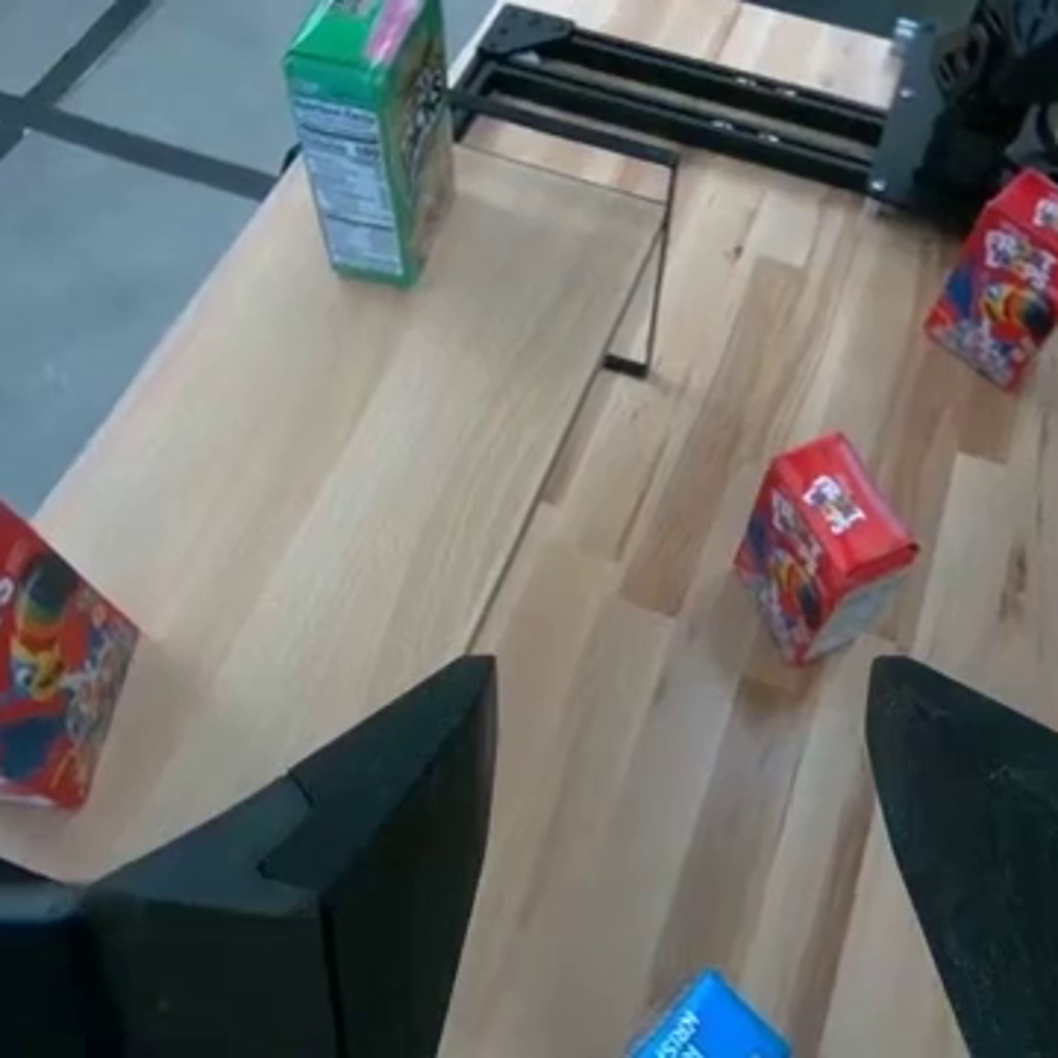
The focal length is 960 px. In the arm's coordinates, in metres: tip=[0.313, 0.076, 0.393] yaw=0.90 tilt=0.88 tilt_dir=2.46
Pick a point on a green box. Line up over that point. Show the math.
Green box: at (362, 63)
Where the gripper would land: (620, 997)
Gap right in the picture ≈ -0.102 m
Gap up in the picture ≈ 0.301 m
Picture right, in the arm's axes = (cos(yaw), sin(yaw)) = (cos(0.90), sin(0.90)) = (0.622, 0.783)
Picture up, in the arm's axes = (-sin(yaw), cos(yaw)) = (-0.783, 0.622)
Move = gap right × picture right + gap up × picture up = -0.102 × (0.622, 0.783) + 0.301 × (-0.783, 0.622) = (-0.299, 0.107) m
Goal = tip + move = (0.313, 0.076) + (-0.299, 0.107) = (0.014, 0.183) m
Length of the move = √((-0.299)² + 0.107²) = 0.318 m
Lined up before the move (within 0.02 m)? 0.318 ≥ 0.02, so no
